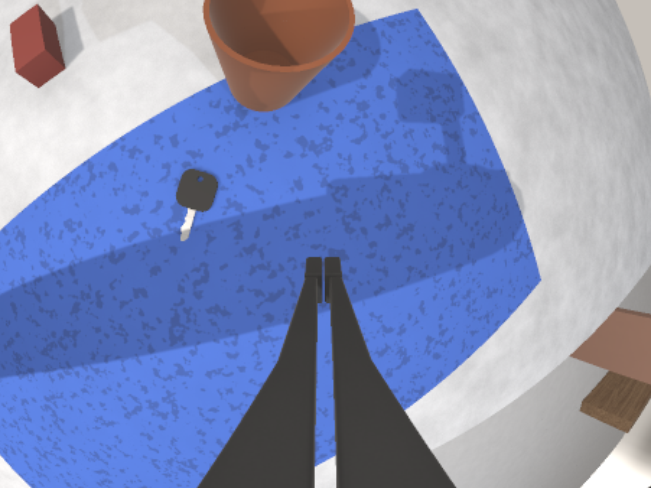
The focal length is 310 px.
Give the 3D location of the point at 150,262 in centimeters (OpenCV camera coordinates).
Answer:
(-12.5, 1.6, 20.1)

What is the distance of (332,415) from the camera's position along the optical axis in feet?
0.829

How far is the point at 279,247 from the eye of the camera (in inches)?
8.87

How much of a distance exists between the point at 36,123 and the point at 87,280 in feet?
0.447

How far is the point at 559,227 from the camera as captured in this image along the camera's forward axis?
1.043 ft

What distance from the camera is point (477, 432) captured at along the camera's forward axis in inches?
52.82

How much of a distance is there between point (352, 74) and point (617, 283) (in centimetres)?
58.9

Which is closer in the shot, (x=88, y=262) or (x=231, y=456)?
(x=231, y=456)

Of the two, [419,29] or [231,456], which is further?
[419,29]

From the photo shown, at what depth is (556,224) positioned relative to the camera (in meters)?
0.315

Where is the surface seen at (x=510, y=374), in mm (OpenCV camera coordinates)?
(225, 167, 316)

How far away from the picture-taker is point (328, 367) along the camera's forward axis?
0.246 meters

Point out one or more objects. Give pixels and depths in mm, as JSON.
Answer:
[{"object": "key", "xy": [195, 195], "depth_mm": 202}, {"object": "cup", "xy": [276, 26], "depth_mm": 174}, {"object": "block", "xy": [36, 46], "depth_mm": 122}]

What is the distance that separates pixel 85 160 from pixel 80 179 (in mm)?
15

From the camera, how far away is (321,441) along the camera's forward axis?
253mm

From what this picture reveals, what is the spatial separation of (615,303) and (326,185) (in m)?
0.599

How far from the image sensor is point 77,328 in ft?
0.614

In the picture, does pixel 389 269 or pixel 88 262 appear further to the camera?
pixel 389 269
